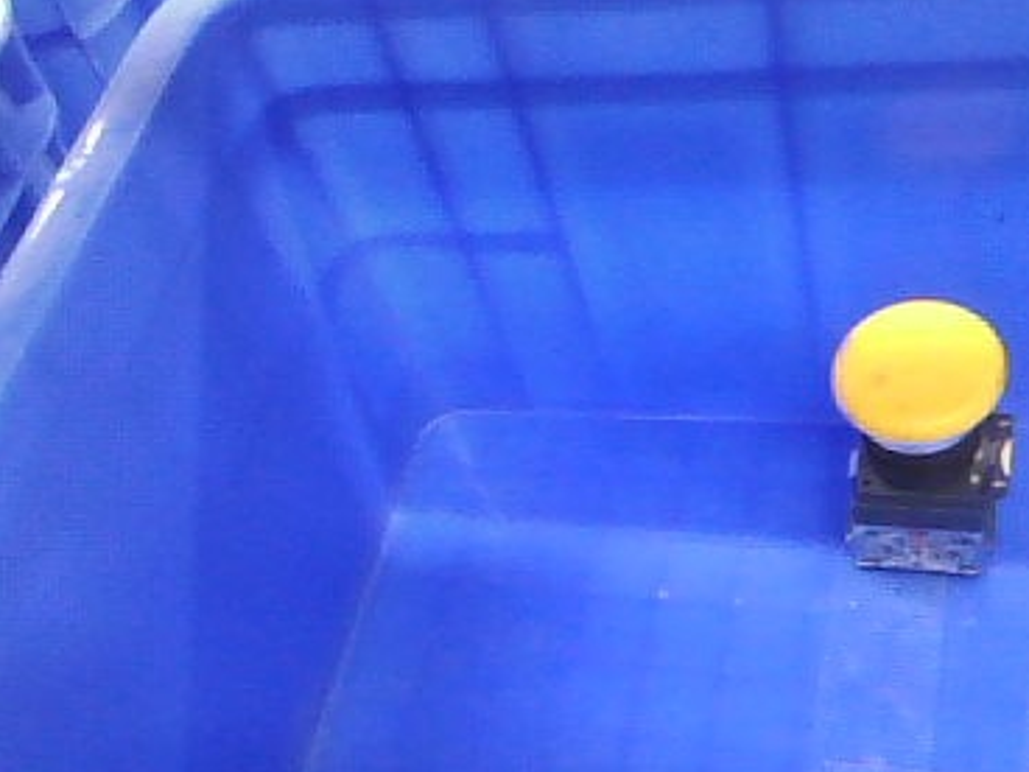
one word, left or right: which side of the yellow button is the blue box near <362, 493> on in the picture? left
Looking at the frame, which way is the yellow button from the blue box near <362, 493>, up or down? up
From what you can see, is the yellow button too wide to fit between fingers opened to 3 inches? no
